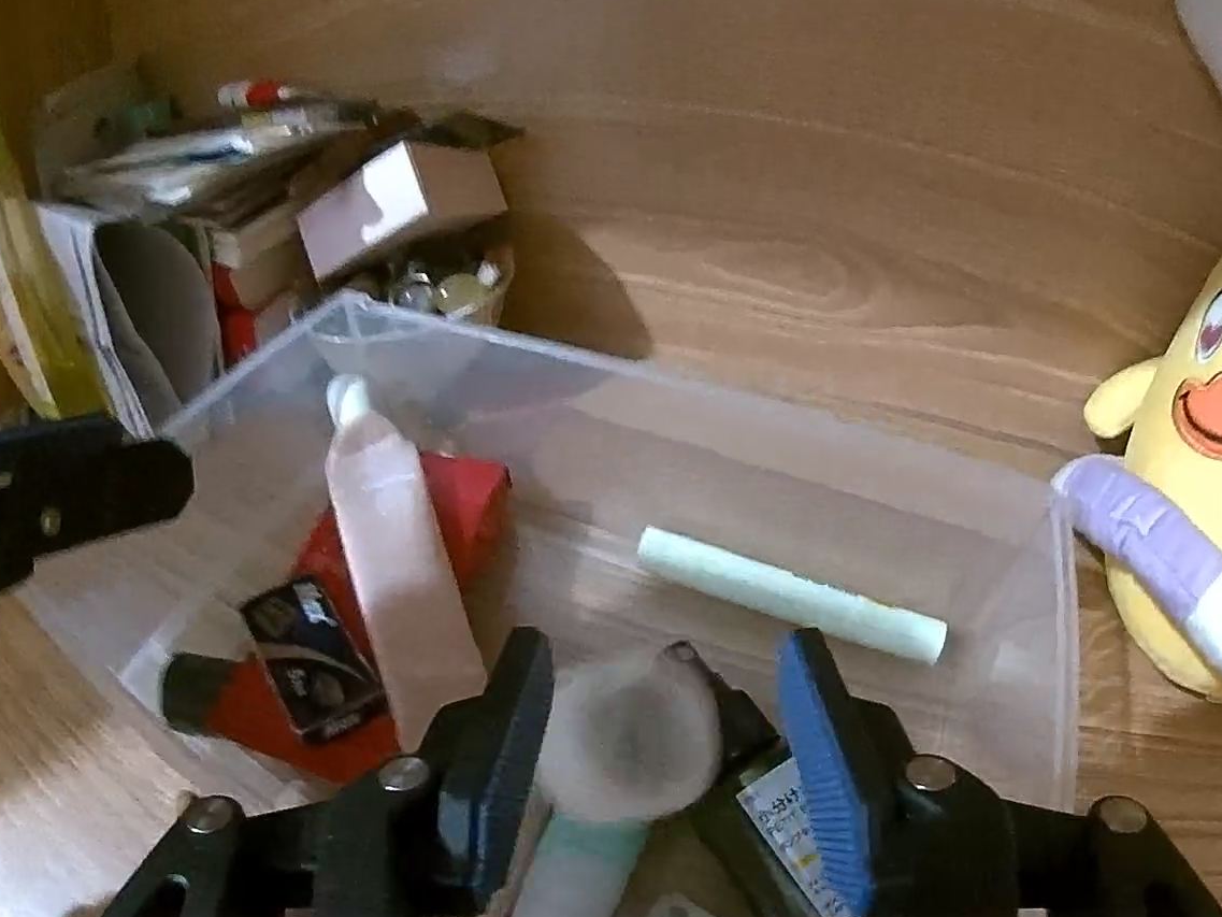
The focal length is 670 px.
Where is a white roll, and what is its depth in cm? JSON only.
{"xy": [635, 745], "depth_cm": 14.6}
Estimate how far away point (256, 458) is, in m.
0.20
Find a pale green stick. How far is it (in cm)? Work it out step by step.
Pixel: (786, 595)
Edge pixels: (637, 547), (941, 648)
Size in the image = √((941 - 637)² + (648 - 547)²) = 320 px
True size ≈ 10.7 cm
Depth = focal length · true size / size in the image = 670 · 10.7 / 320 = 22.4 cm
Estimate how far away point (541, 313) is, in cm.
34.2
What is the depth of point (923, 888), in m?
0.06
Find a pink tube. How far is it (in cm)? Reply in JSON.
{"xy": [399, 546], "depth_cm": 18.8}
